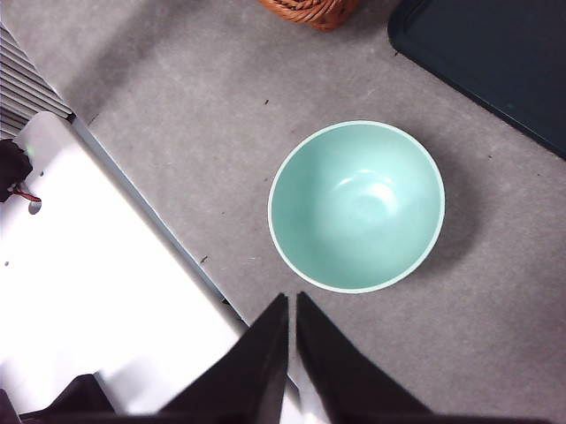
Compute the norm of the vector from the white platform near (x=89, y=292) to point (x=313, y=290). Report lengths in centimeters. About 22.6 cm.
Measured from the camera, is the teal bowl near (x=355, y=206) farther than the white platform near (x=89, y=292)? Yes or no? No.
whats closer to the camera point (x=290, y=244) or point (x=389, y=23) Point (x=290, y=244).
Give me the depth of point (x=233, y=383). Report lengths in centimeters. About 7.4 cm.
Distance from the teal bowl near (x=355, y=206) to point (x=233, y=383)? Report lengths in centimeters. About 25.7 cm.
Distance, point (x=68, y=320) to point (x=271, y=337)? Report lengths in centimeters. About 37.6 cm.
